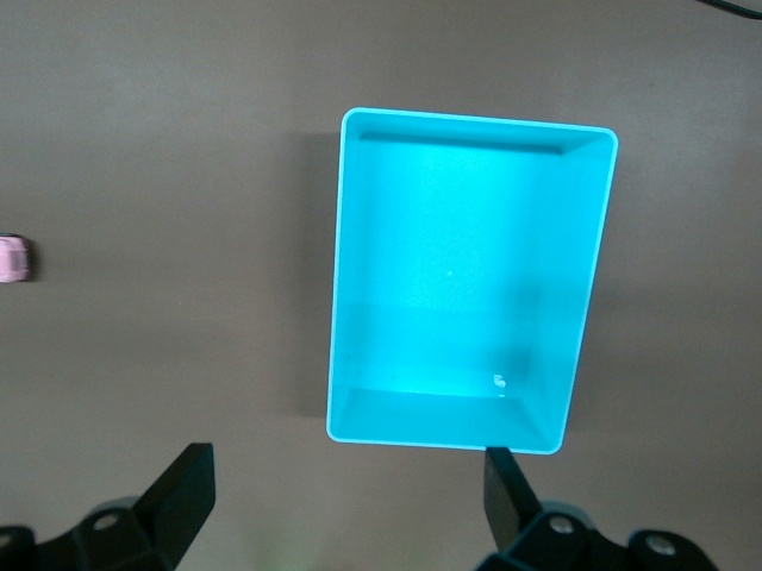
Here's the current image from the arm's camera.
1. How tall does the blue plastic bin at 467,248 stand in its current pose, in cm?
9.2 centimetres
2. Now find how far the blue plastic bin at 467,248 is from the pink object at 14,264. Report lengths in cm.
49.8 centimetres
